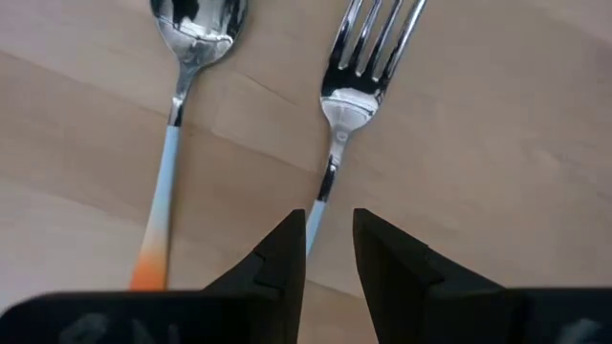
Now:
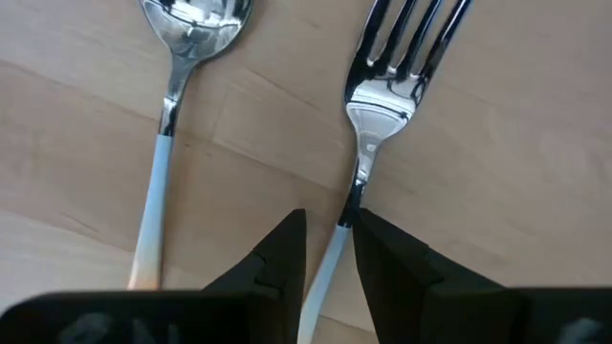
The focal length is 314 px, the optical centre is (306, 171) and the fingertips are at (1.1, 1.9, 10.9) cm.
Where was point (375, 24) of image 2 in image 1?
[343, 38]
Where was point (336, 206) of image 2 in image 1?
[315, 185]
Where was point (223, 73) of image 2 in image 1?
[220, 75]
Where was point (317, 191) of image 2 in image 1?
[298, 173]
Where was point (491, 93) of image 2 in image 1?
[439, 91]
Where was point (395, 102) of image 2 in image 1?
[361, 100]
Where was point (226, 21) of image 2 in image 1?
[222, 36]
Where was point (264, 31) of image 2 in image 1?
[253, 42]
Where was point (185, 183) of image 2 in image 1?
[189, 167]
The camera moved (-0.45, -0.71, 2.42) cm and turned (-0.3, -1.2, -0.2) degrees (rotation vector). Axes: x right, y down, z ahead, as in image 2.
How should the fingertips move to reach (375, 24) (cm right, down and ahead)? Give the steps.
Match in image 1: (343, 38)
Lens distortion: small
With the camera's turn undone = (343, 38) rotated by (0.3, 1.2, 0.2) degrees = (350, 36)
Shift in x = 350 - 375 = -25 px
Pixels from centre = 350 - 306 = 44 px
Depth = (focal length * move right - pixels from centre * move ahead) / shift = (314 * (-0.45) - 44 * 2.42) / (-25) = (-141.3 - 106.48) / (-25) = -247.78 / (-25) = 9.9 cm
Right of the camera = (x - centre x) * depth / focal length = (375 - 306) * 9.9 / 314 = 2.2 cm
Down from the camera = (y - centre y) * depth / focal length = (24 - 171) * 9.9 / 314 = -4.6 cm
Offset = (right, down, depth) - fingertips = (2.2, -4.6, 9.9) - (1.1, 1.9, 10.9) = (1.1, -6.5, -1.0) cm
Would the fingertips close on that exact spot? no
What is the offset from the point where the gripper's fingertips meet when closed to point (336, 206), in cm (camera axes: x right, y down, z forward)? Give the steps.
Match in image 1: (315, 185)
Lens distortion: small
With the camera's turn undone = (315, 185) rotated by (0.3, 1.2, 0.2) degrees = (322, 183)
Shift in y = 183 - 206 = -23 px
Pixels from centre = 183 - 171 = 12 px
Depth = (focal length * move down - pixels from centre * move ahead) / shift = (314 * (-0.71) - 12 * 2.42) / (-23) = (-222.94 - 29.04) / (-23) = -251.98 / (-23) = 11.0 cm
Right of the camera = (x - centre x) * depth / focal length = (336 - 306) * 11.0 / 314 = 1.1 cm
Down from the camera = (y - centre y) * depth / focal length = (206 - 171) * 11.0 / 314 = 1.2 cm
Offset = (right, down, depth) - fingertips = (1.1, 1.2, 11.0) - (1.1, 1.9, 10.9) = (0.0, -0.7, 0.1) cm
Would the fingertips close on that exact spot? yes
